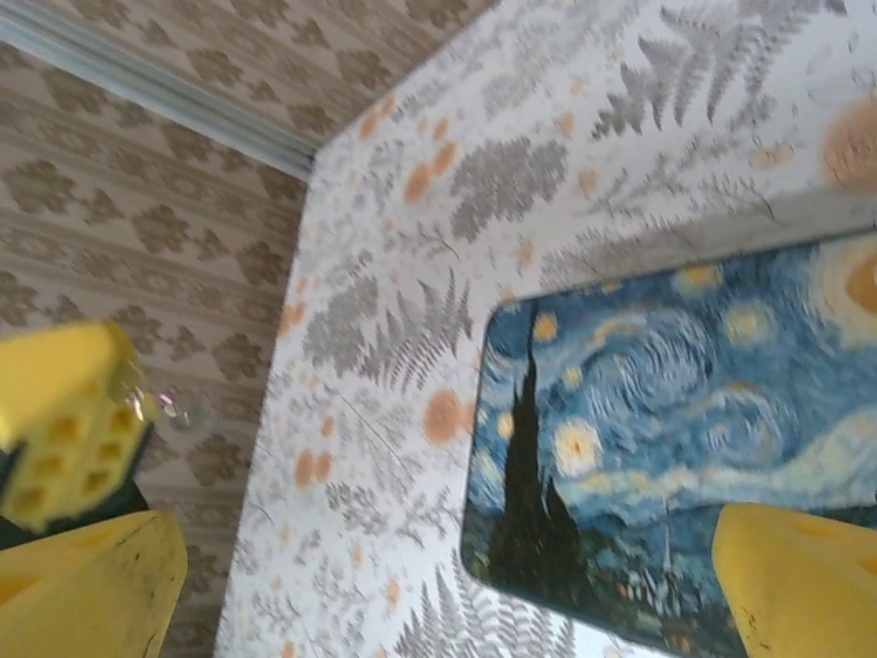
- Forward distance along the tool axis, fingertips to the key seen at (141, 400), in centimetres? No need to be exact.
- 8 centimetres or so.
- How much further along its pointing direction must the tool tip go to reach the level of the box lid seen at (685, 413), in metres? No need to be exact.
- Roughly 0.08 metres ahead of the tips.
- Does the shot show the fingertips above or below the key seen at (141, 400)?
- In the shot, the fingertips are below the key seen at (141, 400).
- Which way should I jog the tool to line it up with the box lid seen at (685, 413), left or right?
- Pretty sure it's right.
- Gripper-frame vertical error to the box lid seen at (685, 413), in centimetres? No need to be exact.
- The gripper should go 3 centimetres down.
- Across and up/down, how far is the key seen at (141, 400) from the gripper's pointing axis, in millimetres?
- Go 99 millimetres left and 24 millimetres down.
